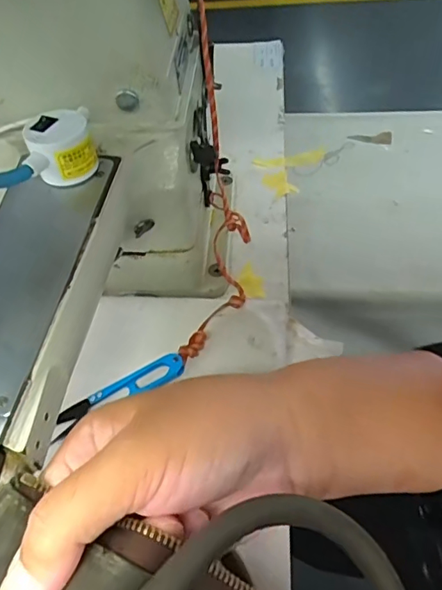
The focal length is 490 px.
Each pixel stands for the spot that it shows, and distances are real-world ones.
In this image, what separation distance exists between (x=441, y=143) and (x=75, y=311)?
0.78 meters

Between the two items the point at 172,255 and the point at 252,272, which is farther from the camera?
the point at 252,272

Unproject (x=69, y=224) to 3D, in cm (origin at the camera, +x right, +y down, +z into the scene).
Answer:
(-8.4, -4.0, 27.6)

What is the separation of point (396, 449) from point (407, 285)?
47.5 centimetres

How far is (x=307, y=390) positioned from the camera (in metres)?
0.22

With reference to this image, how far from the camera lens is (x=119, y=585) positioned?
170 mm

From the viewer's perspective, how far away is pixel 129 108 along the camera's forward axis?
0.31 meters

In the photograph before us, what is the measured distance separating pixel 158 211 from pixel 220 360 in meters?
0.12

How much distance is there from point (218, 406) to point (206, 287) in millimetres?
226

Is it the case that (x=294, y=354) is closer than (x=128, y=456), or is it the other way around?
(x=128, y=456)

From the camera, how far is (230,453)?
0.19 metres

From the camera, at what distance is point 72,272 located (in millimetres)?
257

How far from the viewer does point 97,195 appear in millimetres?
286

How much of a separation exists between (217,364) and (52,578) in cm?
20.8

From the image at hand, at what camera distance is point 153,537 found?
0.18 meters

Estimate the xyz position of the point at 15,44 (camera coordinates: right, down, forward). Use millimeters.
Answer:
(-119, -146, 281)

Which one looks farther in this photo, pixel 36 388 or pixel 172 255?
pixel 172 255

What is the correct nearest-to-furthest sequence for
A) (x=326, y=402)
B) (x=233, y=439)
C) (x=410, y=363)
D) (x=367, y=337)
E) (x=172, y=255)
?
(x=233, y=439)
(x=326, y=402)
(x=410, y=363)
(x=172, y=255)
(x=367, y=337)

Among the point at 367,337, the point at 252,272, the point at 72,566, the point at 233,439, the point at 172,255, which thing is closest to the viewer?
the point at 72,566

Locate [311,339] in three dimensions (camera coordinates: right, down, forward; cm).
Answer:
(7.5, 3.6, 40.9)

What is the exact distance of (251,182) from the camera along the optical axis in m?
0.52

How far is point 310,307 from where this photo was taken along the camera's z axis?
69.3 cm
